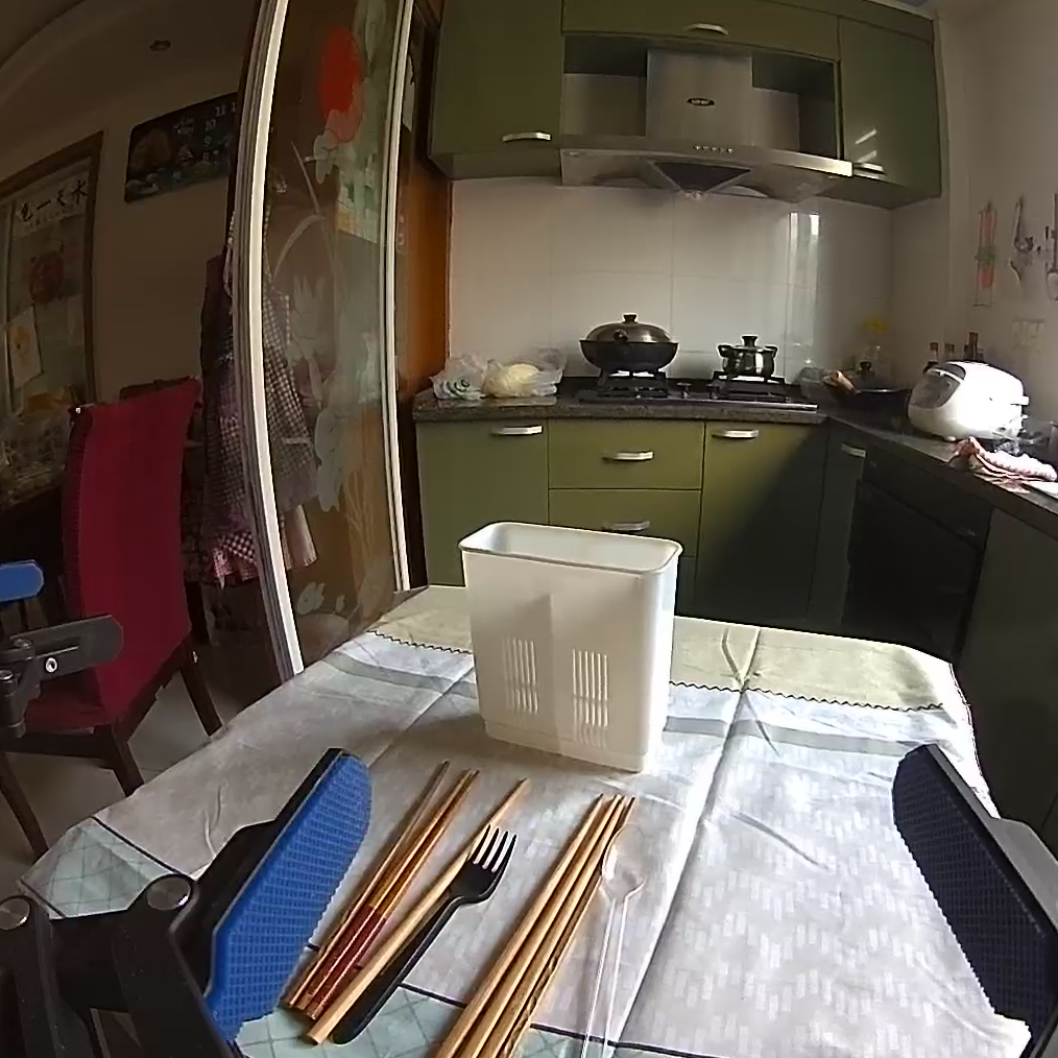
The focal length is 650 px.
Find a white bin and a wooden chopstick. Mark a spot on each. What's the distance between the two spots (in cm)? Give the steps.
White bin: at (574, 610), depth: about 41.4 cm
Wooden chopstick: at (388, 950), depth: about 29.1 cm
Difference across the image: about 20.5 cm
Depth difference = 41.4 - 29.1 = 12.3 cm
Total distance = sqrt(difference across the image^2 + depth difference^2) = sqrt(20.5^2 + 12.3^2) = 23.9 cm
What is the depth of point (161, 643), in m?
1.110
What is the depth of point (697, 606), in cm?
213.2
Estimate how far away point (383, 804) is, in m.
0.408
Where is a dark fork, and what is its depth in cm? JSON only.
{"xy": [481, 869], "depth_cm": 35.5}
